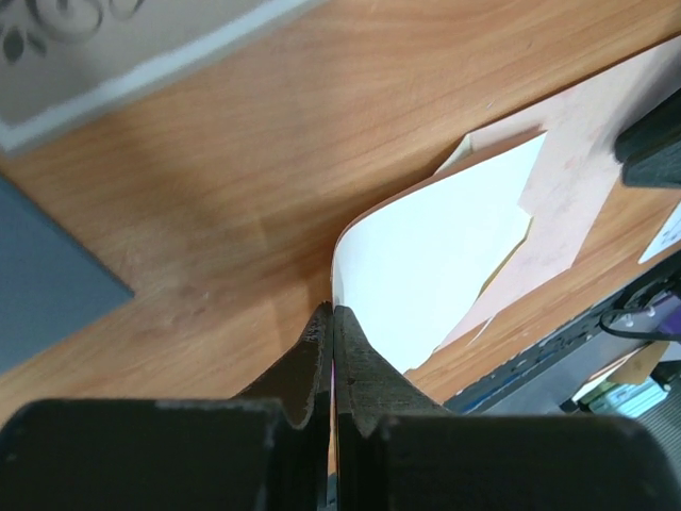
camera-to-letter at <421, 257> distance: 18 cm
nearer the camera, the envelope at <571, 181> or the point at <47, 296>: the point at <47, 296>
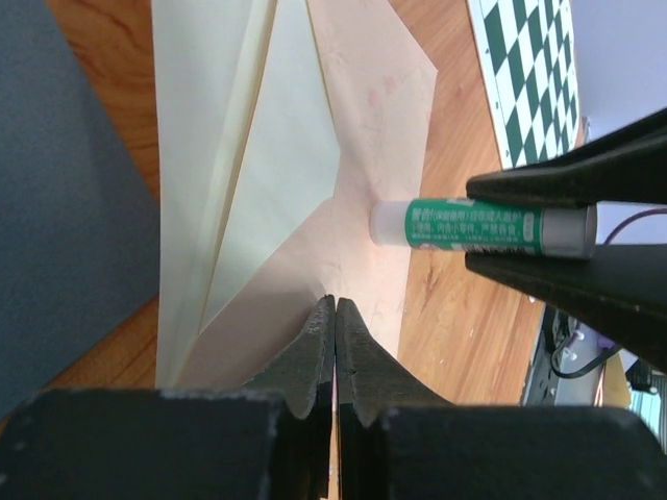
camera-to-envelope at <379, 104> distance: 18 cm
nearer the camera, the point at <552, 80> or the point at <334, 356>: the point at <334, 356>
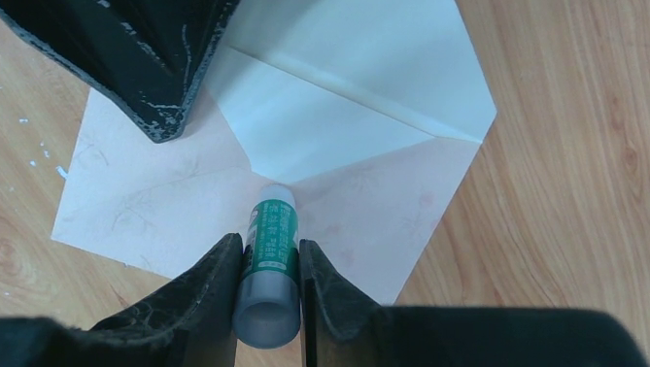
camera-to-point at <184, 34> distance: 13 cm
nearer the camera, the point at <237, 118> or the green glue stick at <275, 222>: the green glue stick at <275, 222>
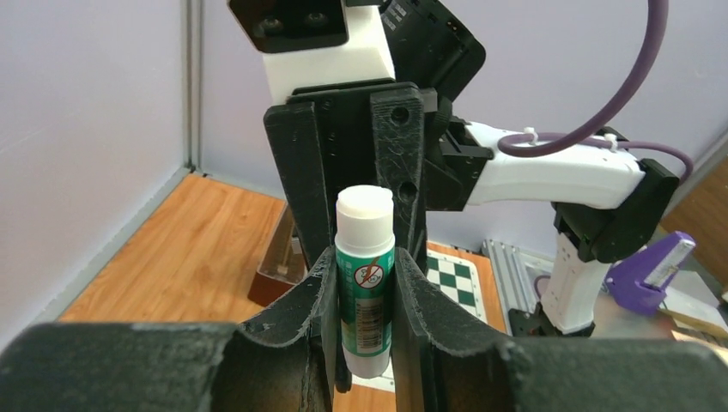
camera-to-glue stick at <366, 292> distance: 12 cm
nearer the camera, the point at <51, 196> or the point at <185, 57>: the point at <51, 196>
